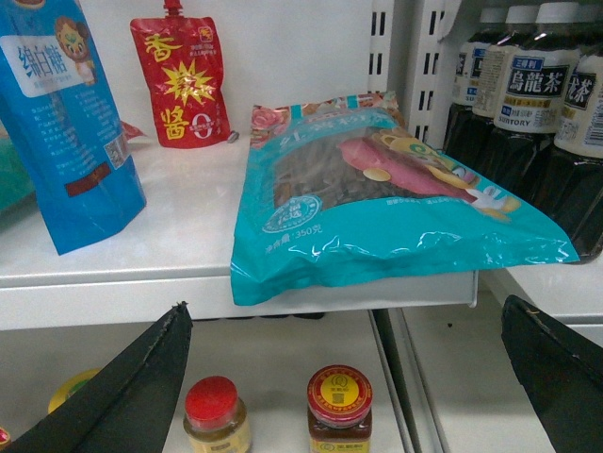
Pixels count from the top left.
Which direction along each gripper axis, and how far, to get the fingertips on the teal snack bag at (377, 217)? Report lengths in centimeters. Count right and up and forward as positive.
(3.4, -3.8, 13.1)
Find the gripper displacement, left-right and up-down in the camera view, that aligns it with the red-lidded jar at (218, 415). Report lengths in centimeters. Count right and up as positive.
(-10.0, -27.9)
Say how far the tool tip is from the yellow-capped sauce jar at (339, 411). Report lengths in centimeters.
32.6
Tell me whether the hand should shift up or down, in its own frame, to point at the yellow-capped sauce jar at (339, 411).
down
